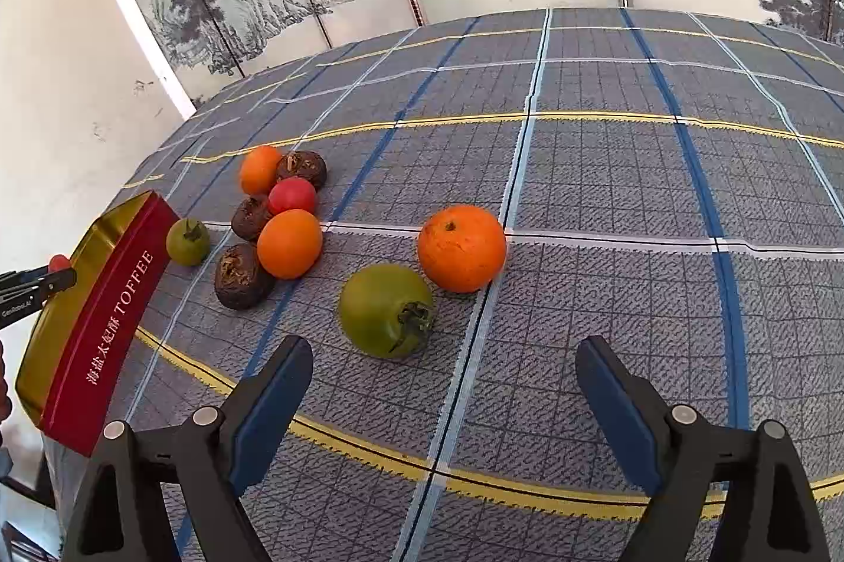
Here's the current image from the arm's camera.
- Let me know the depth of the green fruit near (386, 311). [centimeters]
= 12
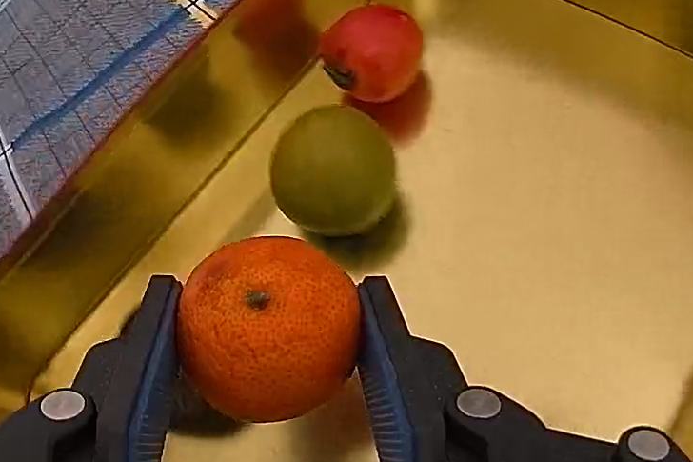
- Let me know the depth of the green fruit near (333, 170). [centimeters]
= 16
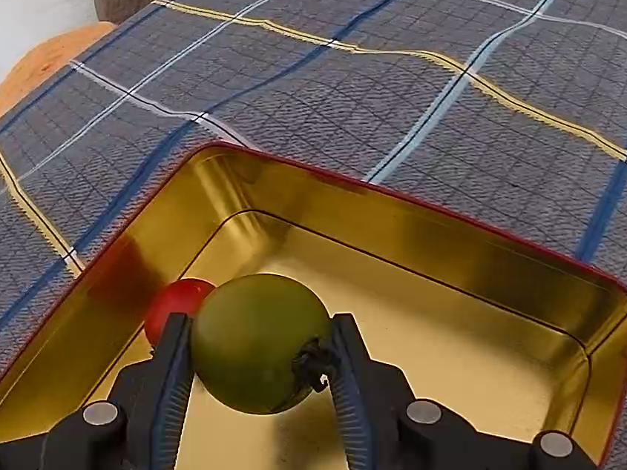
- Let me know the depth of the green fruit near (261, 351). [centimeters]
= 10
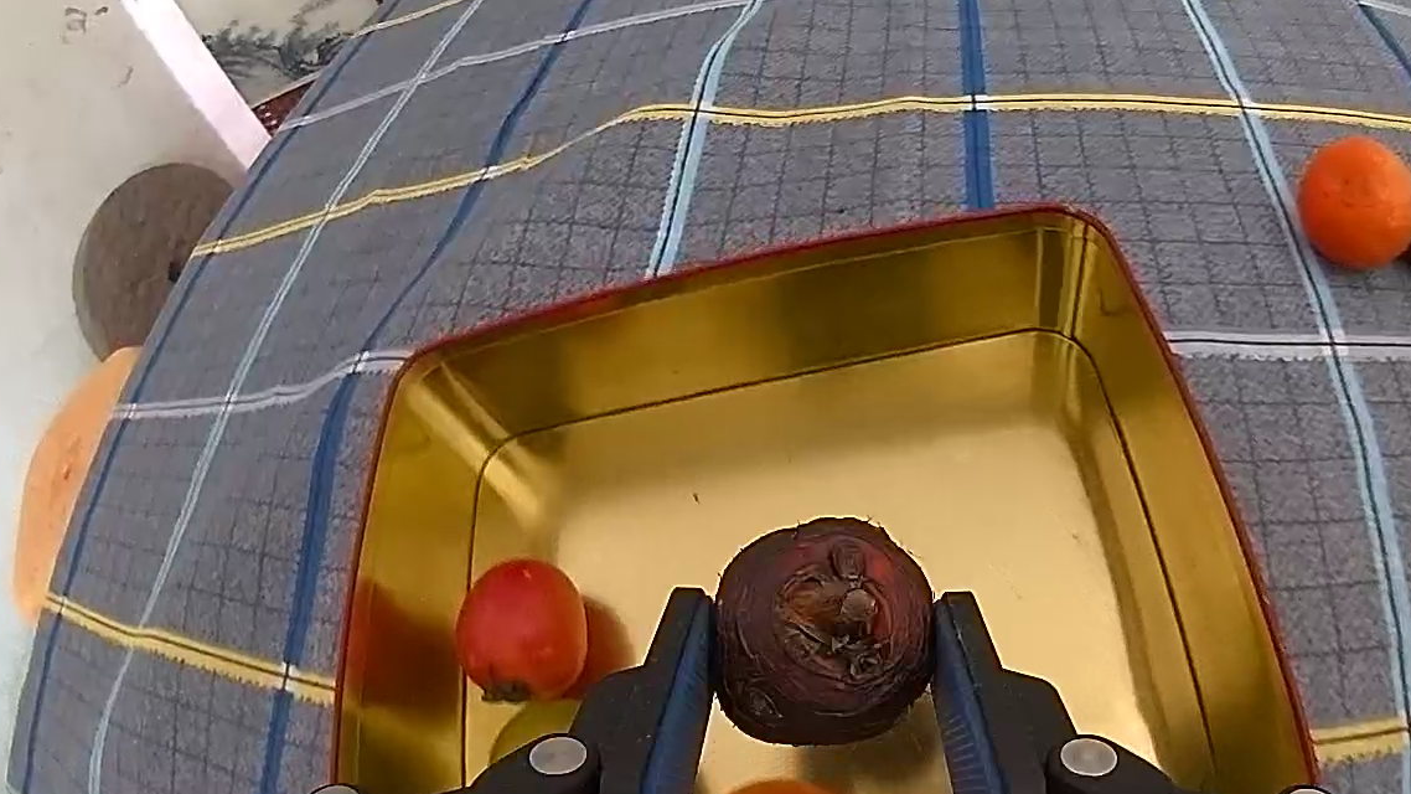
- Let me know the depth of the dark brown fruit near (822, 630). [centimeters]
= 10
